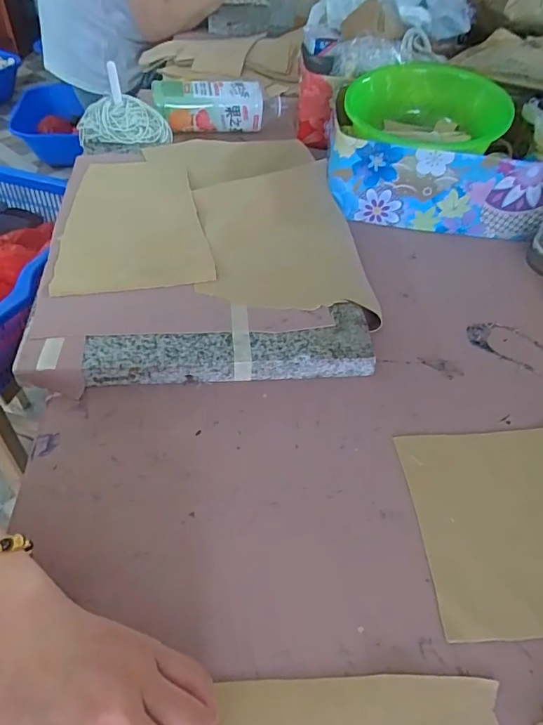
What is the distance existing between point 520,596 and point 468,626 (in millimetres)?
45

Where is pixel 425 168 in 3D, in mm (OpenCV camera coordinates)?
(172, -217, 537)

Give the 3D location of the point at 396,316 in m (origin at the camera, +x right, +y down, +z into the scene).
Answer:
(0.125, -0.046, 0.481)

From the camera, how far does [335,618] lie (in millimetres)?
301

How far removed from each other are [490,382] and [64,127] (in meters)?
2.108

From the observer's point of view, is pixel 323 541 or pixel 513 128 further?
pixel 513 128

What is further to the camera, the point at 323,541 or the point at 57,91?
the point at 57,91

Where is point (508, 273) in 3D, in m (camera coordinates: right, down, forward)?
(0.269, -0.101, 0.548)

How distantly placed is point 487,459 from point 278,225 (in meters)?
0.315

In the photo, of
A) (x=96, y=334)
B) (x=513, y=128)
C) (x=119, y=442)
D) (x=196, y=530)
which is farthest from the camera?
(x=513, y=128)

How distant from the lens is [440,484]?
0.364m

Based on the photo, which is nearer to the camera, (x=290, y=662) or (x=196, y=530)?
(x=290, y=662)

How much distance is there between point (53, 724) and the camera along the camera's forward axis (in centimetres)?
20.1

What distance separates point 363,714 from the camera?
0.265 meters

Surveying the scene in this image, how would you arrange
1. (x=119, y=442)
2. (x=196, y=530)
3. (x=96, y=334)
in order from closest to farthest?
1. (x=196, y=530)
2. (x=119, y=442)
3. (x=96, y=334)

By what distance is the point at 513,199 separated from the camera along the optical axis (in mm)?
552

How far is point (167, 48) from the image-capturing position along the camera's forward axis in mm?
947

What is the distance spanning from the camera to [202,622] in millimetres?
297

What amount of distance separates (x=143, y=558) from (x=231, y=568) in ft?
0.192

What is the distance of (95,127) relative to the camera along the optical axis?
0.625m

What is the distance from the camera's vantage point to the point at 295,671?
0.279 m

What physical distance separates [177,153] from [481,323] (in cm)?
43.7

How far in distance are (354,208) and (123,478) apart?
1.367 feet
